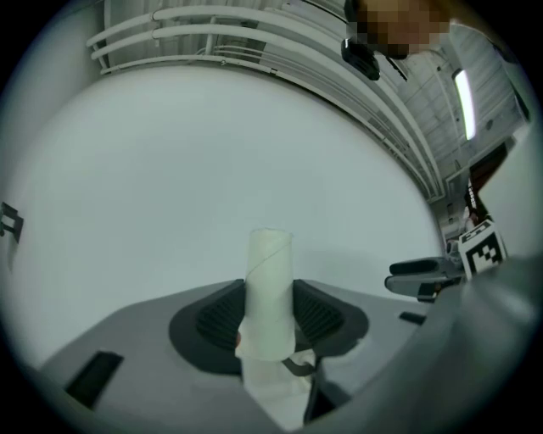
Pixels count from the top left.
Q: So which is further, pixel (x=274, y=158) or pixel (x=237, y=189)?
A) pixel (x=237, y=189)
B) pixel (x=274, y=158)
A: B
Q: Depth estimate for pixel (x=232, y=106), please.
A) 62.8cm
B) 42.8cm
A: B
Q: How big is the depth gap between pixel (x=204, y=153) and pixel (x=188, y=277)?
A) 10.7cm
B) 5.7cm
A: A
